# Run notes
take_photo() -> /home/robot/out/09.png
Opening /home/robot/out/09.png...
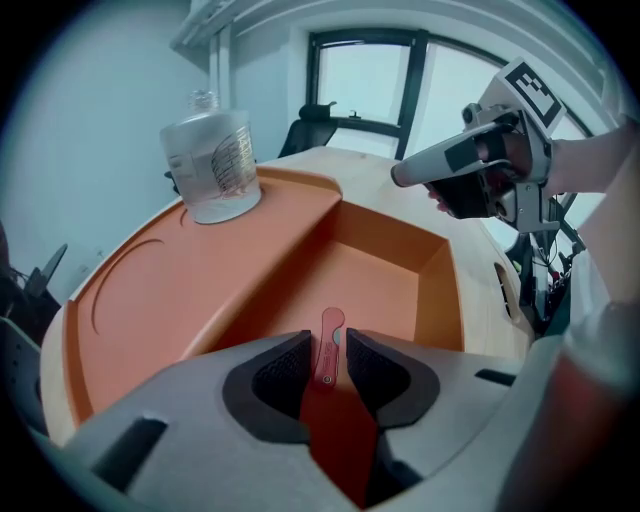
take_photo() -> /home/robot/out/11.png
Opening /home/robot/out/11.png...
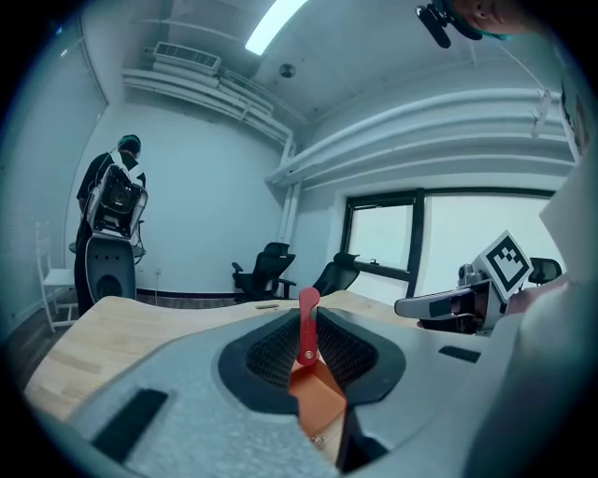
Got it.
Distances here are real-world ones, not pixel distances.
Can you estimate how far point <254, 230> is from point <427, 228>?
2239 millimeters
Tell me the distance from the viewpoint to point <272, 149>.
2225 millimeters
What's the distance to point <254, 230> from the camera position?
2164 millimeters
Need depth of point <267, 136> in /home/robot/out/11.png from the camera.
2146 millimeters
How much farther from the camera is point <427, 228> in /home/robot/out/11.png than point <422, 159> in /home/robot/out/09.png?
1022 millimeters
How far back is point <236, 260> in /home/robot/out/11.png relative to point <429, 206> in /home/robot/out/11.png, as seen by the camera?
890 millimeters
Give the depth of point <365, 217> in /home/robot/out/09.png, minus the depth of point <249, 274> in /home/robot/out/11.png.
-1781 millimeters
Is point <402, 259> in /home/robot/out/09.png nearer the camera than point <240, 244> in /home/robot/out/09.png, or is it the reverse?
point <240, 244> in /home/robot/out/09.png
